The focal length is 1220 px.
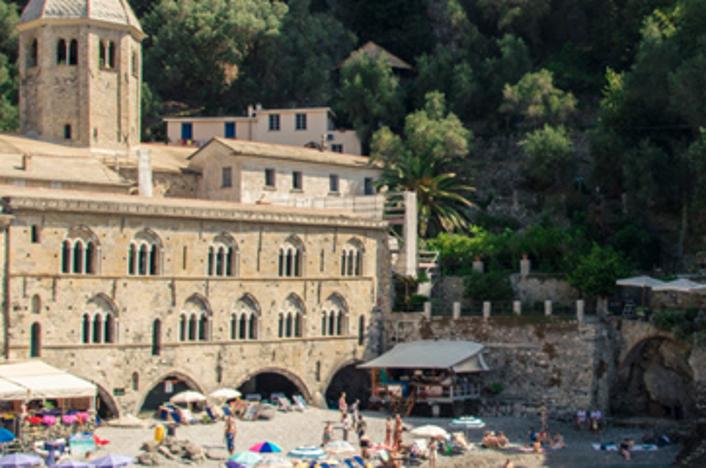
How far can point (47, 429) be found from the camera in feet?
110

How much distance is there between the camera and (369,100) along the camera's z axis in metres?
52.9

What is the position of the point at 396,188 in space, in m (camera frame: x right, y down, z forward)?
(1.69, -1.75, 46.27)

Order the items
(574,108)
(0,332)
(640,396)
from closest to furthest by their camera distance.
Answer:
(0,332) < (640,396) < (574,108)

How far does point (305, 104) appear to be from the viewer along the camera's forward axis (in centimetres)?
5641

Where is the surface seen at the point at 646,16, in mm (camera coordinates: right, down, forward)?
(12562, -9323, 50859)

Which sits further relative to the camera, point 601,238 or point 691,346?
point 601,238

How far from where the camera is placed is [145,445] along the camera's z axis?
33.2 meters

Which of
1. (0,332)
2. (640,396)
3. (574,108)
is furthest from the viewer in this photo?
(574,108)

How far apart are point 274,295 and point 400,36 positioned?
959 inches

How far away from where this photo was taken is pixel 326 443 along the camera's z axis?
34858mm

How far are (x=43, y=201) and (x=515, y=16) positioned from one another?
89.2ft

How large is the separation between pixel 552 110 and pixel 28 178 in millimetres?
20938

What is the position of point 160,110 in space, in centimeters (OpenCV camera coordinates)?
(-875, -572, 5691)

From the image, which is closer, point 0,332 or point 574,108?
point 0,332

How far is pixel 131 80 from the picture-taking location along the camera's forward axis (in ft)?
158

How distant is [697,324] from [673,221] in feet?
23.6

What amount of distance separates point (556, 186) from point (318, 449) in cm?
1860

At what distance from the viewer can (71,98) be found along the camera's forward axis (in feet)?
155

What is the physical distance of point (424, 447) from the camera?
1384 inches

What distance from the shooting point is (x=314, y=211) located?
41.6 meters

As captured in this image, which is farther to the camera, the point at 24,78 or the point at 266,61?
the point at 266,61

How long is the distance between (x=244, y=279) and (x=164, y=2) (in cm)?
2335
